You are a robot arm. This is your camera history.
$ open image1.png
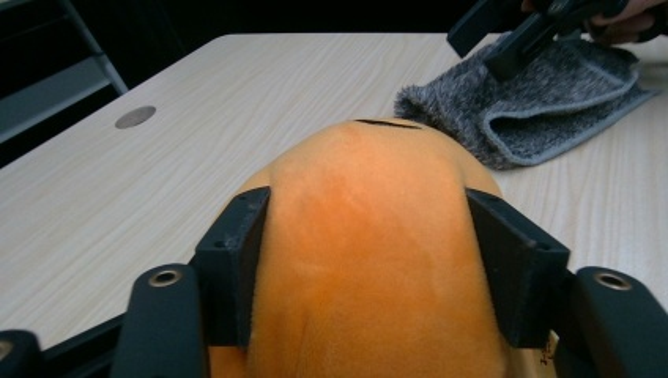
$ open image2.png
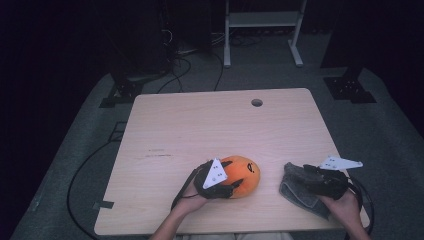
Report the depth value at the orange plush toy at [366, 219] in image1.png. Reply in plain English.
Approximately 0.082 meters.
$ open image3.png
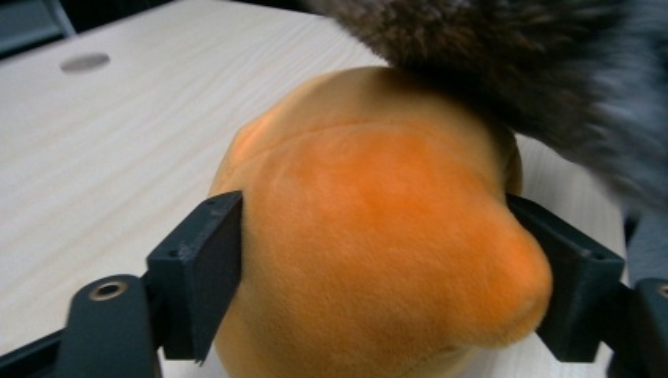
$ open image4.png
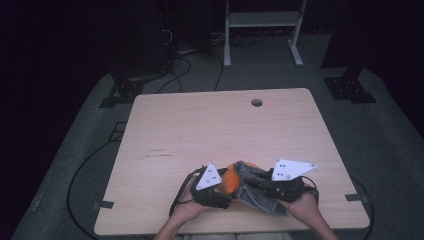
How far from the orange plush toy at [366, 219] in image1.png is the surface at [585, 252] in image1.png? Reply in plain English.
My estimate is 0.161 meters.
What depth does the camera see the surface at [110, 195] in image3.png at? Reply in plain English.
The depth is 0.229 meters.
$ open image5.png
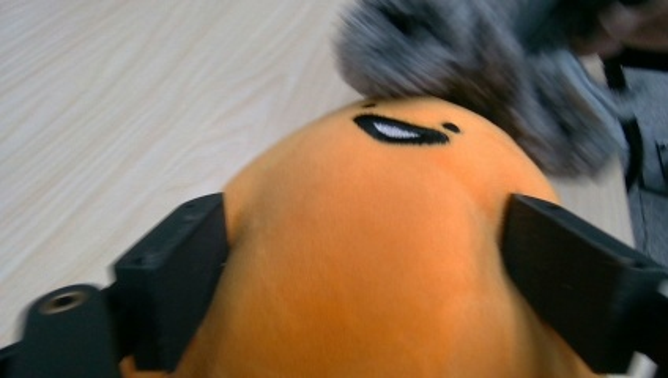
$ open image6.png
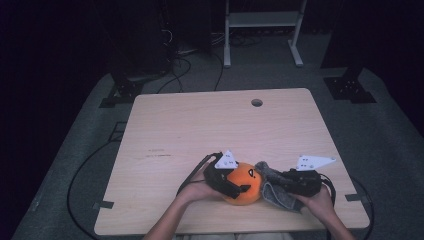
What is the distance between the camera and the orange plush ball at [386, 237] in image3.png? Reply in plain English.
It's roughly 0.068 meters from the lens.
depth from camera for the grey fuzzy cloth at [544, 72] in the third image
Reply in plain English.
Close to 0.077 meters.
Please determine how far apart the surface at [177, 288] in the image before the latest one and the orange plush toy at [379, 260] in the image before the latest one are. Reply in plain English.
They're about 0.046 meters apart.
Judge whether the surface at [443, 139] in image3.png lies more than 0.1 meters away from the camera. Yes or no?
No.
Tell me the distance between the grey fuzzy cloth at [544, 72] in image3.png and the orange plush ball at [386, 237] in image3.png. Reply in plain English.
0.052 meters
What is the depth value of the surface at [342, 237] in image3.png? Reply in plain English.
About 0.070 meters from the camera.
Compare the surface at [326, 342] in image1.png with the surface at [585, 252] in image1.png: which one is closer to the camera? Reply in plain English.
That would be the surface at [326, 342] in image1.png.
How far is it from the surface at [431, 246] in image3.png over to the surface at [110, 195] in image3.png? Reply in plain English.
About 0.235 meters apart.
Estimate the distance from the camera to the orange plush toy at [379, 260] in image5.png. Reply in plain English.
The depth is 0.086 meters.
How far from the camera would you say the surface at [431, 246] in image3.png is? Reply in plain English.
Close to 0.067 meters.
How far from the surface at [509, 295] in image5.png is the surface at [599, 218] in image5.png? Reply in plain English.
0.150 meters or so.
